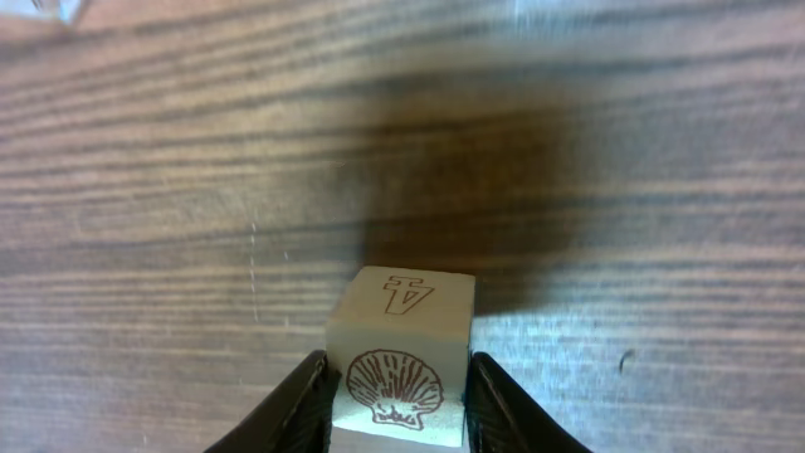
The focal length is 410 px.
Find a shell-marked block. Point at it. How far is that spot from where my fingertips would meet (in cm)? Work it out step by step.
Where the fingertips would meet: at (397, 374), depth ≈ 9.5 cm
Shell-marked block: at (400, 320), depth ≈ 8.7 cm
Forward = object depth − fingertip depth = 8.7 − 9.5 = -0.8 cm
Right of the fingertips ≈ 0.1 cm
Down from the fingertips ≈ -1.4 cm
Distance = √(forward² + right² + down²) = √((-0.8)² + 0.1² + (-1.4)²) = 1.6 cm
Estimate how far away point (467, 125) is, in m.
0.096
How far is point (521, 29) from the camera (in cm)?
8.8
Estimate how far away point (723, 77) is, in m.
0.082
